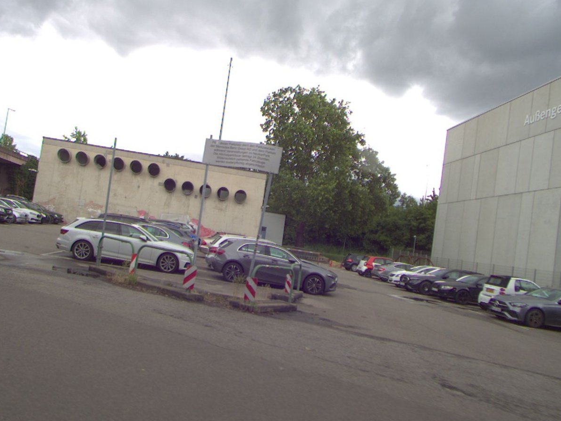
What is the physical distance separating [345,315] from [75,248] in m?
8.74

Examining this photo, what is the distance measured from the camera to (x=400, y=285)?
83.4 ft

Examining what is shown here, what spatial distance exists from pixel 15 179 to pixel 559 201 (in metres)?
55.3

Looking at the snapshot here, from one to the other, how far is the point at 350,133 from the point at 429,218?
30708 mm

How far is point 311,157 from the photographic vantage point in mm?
51613

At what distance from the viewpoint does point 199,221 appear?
39.1m

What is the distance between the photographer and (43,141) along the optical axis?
37.1 meters

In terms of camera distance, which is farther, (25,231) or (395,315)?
(25,231)

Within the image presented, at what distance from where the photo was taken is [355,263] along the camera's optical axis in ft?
127

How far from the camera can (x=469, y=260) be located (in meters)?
46.4

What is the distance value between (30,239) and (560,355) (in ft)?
62.2

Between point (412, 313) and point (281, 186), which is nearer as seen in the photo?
point (412, 313)

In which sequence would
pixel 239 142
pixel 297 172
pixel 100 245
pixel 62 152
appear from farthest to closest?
1. pixel 297 172
2. pixel 62 152
3. pixel 100 245
4. pixel 239 142

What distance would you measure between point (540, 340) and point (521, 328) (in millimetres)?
2256

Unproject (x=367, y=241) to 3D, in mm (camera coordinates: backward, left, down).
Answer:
(-73842, -13295, 4654)

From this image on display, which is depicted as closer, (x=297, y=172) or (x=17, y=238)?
(x=17, y=238)

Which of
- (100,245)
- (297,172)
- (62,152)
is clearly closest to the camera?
(100,245)

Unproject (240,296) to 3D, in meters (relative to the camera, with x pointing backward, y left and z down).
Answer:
(-12.12, 1.05, 2.16)

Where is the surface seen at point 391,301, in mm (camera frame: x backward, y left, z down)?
(-17423, -3970, 3198)

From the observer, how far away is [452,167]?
173 ft

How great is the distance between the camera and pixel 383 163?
5431 cm

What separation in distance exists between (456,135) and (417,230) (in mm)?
24198

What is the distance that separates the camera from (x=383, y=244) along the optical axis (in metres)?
72.7
